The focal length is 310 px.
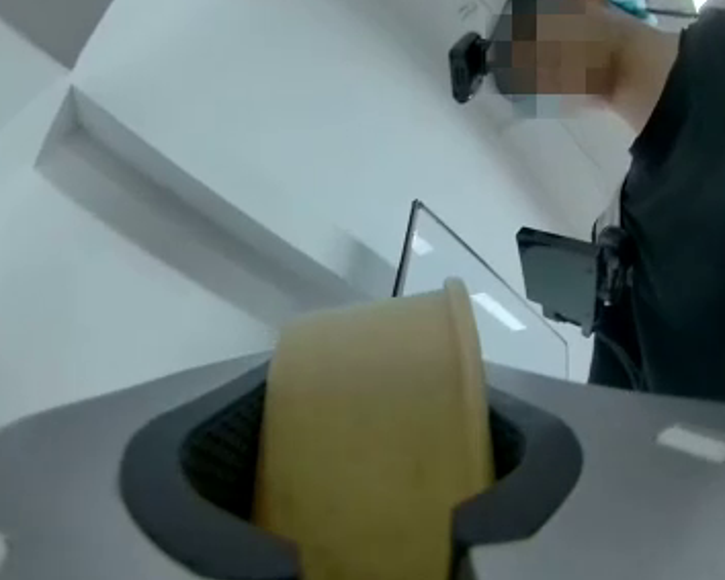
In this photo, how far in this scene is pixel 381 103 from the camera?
103.8 centimetres

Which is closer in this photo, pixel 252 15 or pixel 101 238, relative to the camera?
pixel 101 238

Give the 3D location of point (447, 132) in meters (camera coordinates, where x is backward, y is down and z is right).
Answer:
(-1.340, -0.742, 0.425)

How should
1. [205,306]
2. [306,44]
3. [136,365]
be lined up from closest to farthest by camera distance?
[136,365], [205,306], [306,44]

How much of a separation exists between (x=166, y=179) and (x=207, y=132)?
0.142 meters

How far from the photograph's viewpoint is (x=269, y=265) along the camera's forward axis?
31.45 inches

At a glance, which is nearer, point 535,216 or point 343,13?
point 343,13

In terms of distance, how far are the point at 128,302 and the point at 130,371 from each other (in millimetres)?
145

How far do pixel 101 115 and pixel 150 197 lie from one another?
0.220 meters

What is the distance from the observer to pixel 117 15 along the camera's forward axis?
0.344 metres

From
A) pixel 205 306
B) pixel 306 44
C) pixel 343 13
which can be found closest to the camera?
pixel 205 306

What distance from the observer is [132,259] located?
0.588 meters

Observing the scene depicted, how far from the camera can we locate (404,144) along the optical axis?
1.078 meters

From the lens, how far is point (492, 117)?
6.106 feet

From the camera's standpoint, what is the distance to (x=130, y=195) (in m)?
0.587

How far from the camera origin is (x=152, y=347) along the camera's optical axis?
23.76 inches

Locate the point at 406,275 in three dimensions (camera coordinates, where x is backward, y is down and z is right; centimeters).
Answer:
(-71.7, -3.1, 10.1)

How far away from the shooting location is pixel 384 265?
879mm

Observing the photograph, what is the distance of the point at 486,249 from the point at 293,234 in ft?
3.119

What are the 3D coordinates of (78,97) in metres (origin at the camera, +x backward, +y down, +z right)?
(-0.406, -0.352, -0.587)

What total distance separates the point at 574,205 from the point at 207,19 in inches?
116.15

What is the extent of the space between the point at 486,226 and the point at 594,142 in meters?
1.450

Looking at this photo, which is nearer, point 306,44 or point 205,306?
point 205,306
